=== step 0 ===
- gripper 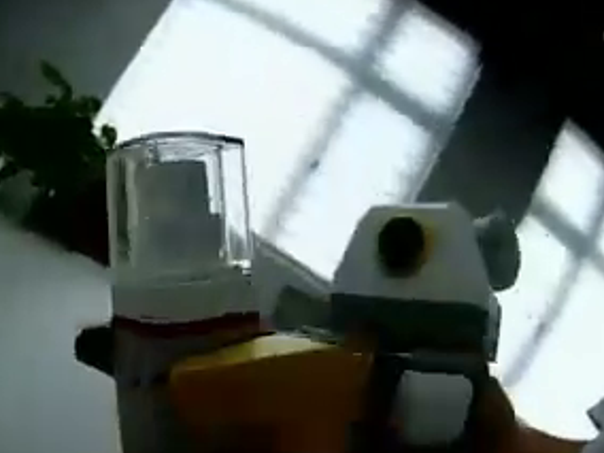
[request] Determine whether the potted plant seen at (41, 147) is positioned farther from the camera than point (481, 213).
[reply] Nope
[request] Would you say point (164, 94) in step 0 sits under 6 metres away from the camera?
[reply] Yep
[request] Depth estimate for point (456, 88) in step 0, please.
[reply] About 2.59 metres
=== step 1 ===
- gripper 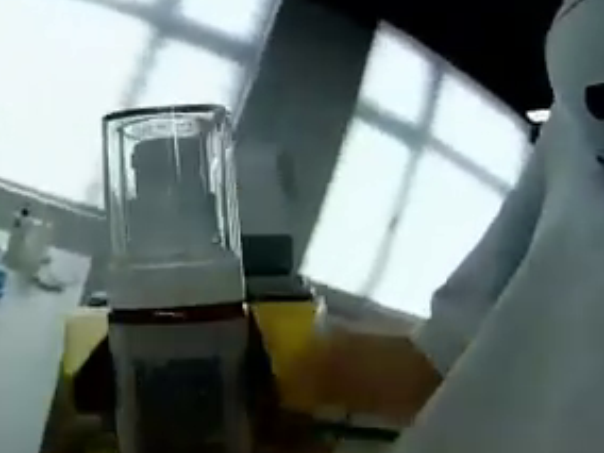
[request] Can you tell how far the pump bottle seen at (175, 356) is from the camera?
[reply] About 0.09 metres
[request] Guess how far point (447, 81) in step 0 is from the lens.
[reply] About 2.58 metres
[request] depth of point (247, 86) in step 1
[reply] About 2.54 metres
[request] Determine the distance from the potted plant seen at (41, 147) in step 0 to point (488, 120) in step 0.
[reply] About 2.49 metres
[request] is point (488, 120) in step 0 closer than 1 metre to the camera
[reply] Nope
